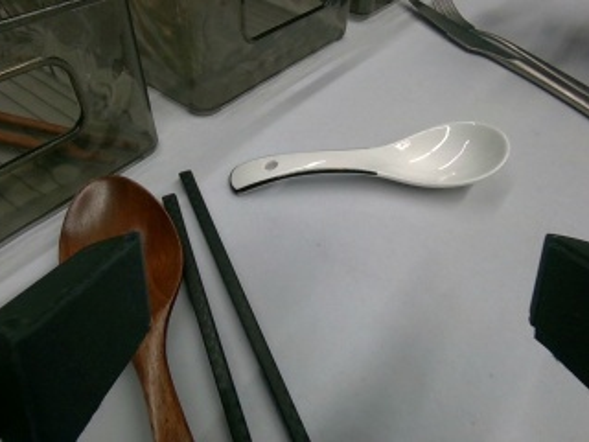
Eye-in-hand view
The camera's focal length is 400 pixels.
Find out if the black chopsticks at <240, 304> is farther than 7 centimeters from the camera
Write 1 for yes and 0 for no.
1
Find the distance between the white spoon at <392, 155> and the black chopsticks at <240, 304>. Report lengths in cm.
A string stretched from the white spoon at <392, 155> to the black chopsticks at <240, 304> would measure 10.6 centimeters.
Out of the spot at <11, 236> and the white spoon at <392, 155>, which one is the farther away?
Ranking the spot at <11, 236> and the white spoon at <392, 155> by depth, the farther comes out as the white spoon at <392, 155>.
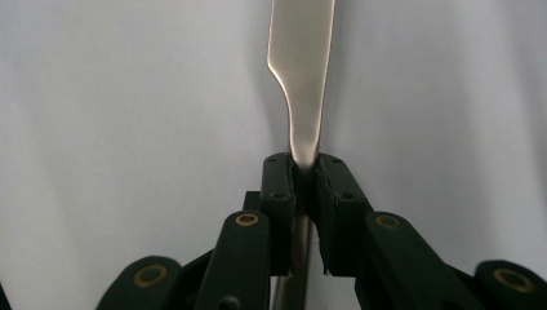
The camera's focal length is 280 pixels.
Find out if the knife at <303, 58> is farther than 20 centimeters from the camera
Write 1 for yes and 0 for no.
0
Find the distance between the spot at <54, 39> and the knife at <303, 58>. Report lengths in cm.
A string stretched from the spot at <54, 39> to the knife at <303, 58> would measure 9.9 centimeters.
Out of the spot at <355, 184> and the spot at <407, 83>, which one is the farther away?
Ranking the spot at <355, 184> and the spot at <407, 83> by depth, the farther comes out as the spot at <407, 83>.
